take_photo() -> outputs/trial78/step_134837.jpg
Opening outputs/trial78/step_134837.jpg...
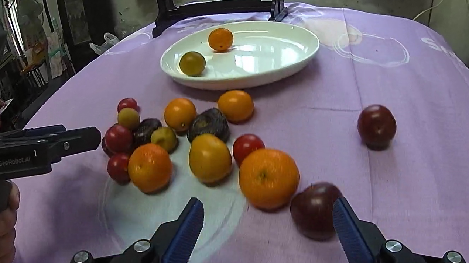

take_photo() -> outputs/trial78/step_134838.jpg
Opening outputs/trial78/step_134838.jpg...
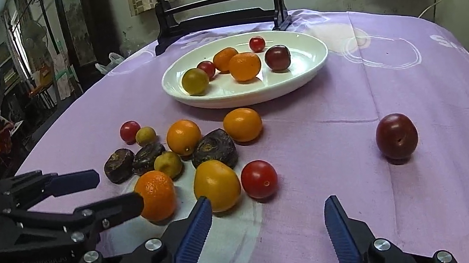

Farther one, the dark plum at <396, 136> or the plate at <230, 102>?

the plate

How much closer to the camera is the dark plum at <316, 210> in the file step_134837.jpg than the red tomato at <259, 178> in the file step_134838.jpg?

3.0 centimeters

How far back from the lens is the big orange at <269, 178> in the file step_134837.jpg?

15.5 centimeters

